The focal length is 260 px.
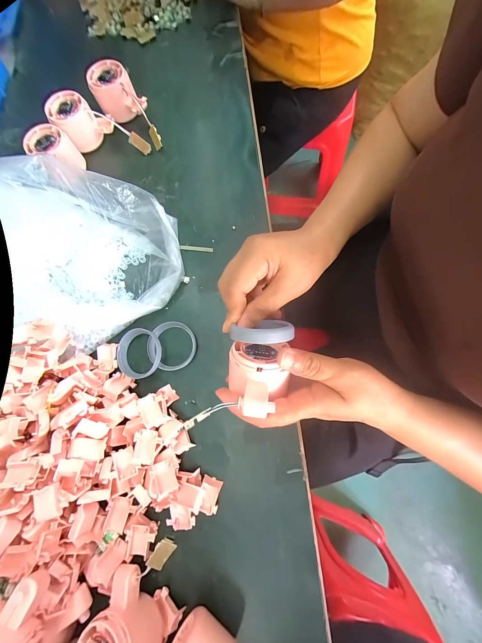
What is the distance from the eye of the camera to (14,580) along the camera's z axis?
0.740 feet

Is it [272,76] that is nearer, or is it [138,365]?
[138,365]

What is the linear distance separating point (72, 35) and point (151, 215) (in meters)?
0.420

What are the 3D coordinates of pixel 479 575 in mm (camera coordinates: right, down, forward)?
(788, 838, 844)

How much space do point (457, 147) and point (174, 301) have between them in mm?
297

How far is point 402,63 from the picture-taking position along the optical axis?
1003 millimetres

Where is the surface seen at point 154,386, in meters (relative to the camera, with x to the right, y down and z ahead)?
(-0.103, 0.078, 0.306)

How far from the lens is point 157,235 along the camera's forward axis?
0.341 m

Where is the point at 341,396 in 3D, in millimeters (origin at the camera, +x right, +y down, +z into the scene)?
(82, 61, 208)

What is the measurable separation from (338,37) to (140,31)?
1.312 feet

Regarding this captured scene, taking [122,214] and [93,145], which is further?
[93,145]

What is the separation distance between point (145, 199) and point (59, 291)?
0.535 ft

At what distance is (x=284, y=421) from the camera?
213 mm

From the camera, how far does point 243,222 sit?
0.352 meters

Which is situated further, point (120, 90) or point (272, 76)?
point (272, 76)

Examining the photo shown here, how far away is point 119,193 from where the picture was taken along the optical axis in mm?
317

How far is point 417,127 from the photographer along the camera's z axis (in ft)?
0.923

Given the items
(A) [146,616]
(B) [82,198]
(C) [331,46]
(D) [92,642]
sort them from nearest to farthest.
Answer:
(D) [92,642]
(A) [146,616]
(B) [82,198]
(C) [331,46]

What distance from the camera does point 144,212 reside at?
1.114ft

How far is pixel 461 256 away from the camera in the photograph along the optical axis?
18.4 cm

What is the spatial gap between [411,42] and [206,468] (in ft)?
5.180

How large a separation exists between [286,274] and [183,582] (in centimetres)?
32.9

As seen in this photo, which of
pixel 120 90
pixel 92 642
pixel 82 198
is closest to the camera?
pixel 92 642
